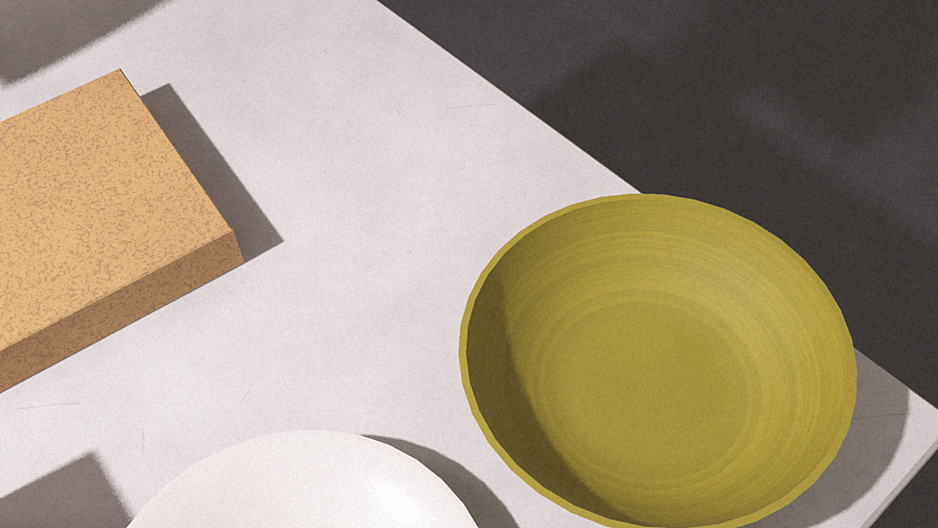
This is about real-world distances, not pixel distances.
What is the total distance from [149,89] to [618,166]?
1096 mm

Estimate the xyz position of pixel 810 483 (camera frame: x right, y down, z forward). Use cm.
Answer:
(12.3, 7.9, 37.4)

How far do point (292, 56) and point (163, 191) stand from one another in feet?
0.411

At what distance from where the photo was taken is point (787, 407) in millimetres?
417

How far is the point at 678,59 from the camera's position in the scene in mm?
1698

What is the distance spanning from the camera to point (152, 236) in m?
0.459

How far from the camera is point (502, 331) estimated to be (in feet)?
1.428

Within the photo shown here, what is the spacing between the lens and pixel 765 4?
5.797 ft

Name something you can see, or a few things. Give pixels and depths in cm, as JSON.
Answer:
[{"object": "bowl", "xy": [657, 364], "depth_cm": 44.1}]

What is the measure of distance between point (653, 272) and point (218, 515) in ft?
0.685

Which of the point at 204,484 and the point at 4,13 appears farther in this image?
the point at 4,13

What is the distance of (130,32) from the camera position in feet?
1.886

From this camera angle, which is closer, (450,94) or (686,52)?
(450,94)

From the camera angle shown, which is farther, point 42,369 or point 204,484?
point 42,369

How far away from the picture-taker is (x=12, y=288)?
445 mm

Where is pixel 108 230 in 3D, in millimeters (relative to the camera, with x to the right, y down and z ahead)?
(-160, -15, 462)

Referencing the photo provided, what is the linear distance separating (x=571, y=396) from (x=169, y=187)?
0.205m

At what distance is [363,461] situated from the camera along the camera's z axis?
0.404m
